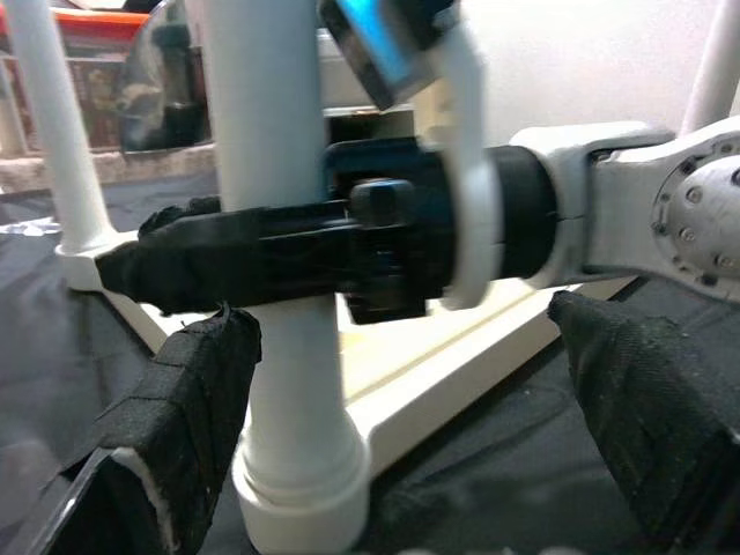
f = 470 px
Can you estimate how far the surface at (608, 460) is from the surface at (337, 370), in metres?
0.10 m
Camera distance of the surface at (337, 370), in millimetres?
166 mm
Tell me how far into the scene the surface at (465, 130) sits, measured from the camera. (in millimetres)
135 mm
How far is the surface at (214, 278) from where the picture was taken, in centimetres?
13 cm
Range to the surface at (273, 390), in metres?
0.16 m
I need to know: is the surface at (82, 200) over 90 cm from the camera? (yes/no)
No
